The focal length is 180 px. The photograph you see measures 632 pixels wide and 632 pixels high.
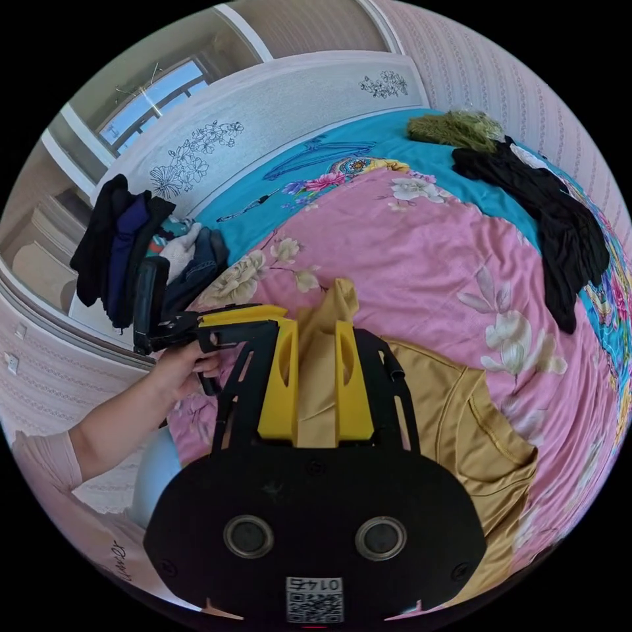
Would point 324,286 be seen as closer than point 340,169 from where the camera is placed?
Yes

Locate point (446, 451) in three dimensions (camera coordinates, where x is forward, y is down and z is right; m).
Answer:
(0.147, 0.143, 0.146)

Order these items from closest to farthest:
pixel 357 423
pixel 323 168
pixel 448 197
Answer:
1. pixel 357 423
2. pixel 448 197
3. pixel 323 168

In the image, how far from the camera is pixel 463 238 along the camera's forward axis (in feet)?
0.70

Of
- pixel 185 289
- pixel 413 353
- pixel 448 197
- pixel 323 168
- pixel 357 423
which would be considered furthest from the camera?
pixel 323 168

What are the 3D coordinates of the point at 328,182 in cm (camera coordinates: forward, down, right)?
(40.2, -37.1, 2.9)

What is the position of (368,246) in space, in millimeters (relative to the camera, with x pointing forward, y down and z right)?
(266, -120, 80)

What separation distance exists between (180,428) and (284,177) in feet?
2.48

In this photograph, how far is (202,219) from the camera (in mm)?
546

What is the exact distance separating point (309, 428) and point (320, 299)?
0.17 m

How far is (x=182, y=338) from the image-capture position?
0.528 ft

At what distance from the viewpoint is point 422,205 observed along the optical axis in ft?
0.86

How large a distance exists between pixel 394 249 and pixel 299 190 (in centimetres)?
35.0

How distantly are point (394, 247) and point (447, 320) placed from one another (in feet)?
0.43

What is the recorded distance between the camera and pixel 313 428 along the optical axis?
202 mm

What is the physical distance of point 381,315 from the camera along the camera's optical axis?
0.23 meters

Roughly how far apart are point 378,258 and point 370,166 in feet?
1.15

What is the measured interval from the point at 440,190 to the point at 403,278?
255mm

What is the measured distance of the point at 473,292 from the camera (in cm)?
18.8

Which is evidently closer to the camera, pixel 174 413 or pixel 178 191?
pixel 174 413

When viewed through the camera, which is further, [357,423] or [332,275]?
[332,275]

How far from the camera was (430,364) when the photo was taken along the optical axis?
185mm

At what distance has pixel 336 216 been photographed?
0.32m
